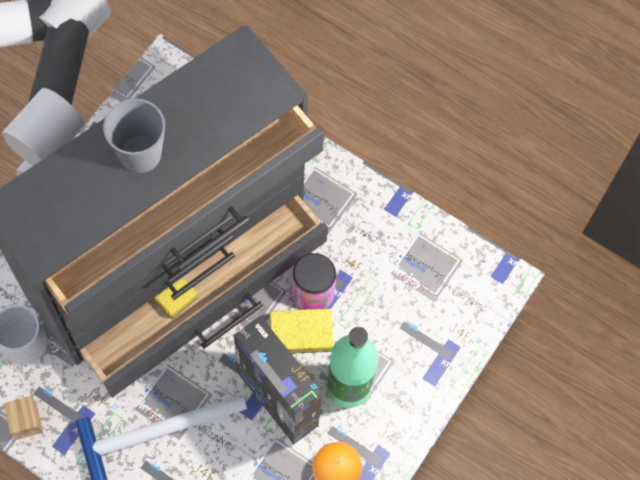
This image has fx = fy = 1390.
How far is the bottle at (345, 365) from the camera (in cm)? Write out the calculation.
Real span ≈ 7.4 cm
Opposite edges: (329, 363), (375, 370)
Span in pixels = sqrt((375 - 329)^2 + (370 - 363)^2) = 47 px
Depth = focal length * real span / span in pixels = 1390 * 7.4 / 47 = 218.9 cm
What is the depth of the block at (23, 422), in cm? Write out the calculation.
Real span ≈ 6.4 cm
Opposite edges: (18, 399), (27, 436)
Span in pixels = sqrt((27 - 18)^2 + (436 - 399)^2) = 38 px
Depth = focal length * real span / span in pixels = 1390 * 6.4 / 38 = 234.1 cm
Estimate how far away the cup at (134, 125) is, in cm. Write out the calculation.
Real span ≈ 10.6 cm
Opposite edges: (134, 99), (134, 171)
Span in pixels = 171 - 99 = 72 px
Depth = focal length * real span / span in pixels = 1390 * 10.6 / 72 = 204.6 cm
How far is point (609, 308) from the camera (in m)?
3.44
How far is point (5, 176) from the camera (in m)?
3.52
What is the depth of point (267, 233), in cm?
245.9
